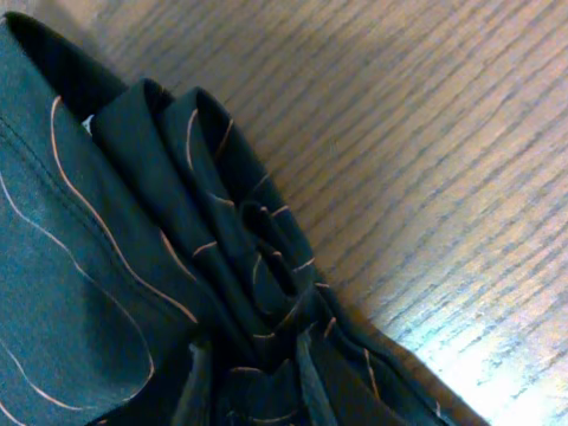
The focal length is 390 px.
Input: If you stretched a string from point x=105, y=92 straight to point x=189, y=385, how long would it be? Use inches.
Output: 2.9 inches
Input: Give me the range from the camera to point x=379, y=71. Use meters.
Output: 0.094 meters
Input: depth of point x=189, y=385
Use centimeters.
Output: 6.5 centimeters
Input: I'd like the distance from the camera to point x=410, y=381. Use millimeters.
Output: 98 millimeters
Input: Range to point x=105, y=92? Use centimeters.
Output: 9.4 centimeters
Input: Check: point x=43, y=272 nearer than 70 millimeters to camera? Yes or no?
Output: no
